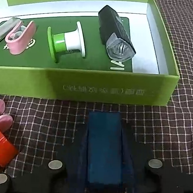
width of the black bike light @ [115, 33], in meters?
~0.024 meters
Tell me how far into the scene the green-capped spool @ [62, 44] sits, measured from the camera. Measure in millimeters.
~155 millimeters
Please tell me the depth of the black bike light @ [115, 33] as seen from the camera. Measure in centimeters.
~15.3 centimeters
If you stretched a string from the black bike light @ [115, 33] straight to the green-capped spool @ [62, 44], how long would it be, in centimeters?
~4.8 centimeters
